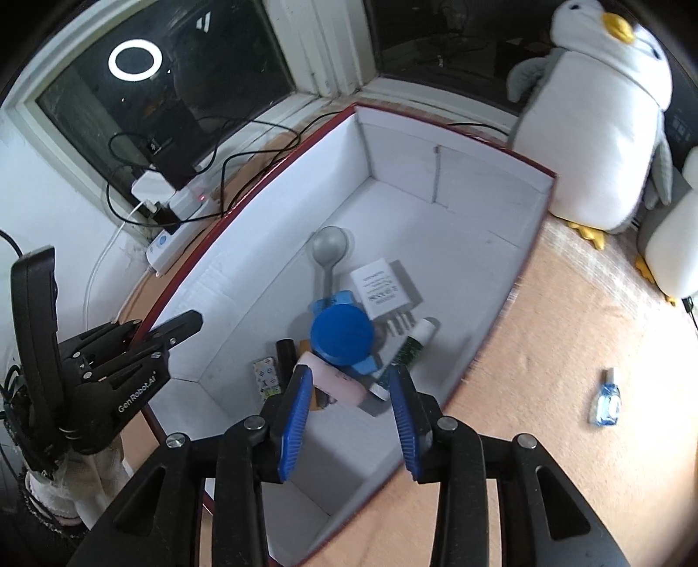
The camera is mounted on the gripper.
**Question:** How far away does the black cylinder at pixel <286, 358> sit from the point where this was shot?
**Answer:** Around 22.0 centimetres.

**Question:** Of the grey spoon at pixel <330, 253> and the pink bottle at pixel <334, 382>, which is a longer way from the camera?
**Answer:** It would be the grey spoon.

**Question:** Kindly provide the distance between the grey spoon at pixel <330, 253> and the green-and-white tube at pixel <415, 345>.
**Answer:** I get 11.8 centimetres.

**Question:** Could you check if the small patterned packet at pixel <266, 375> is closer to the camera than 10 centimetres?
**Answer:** no

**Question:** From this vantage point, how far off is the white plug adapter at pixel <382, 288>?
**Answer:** That's 21.5 centimetres.

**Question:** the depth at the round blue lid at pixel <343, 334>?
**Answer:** Its depth is about 20.6 centimetres.

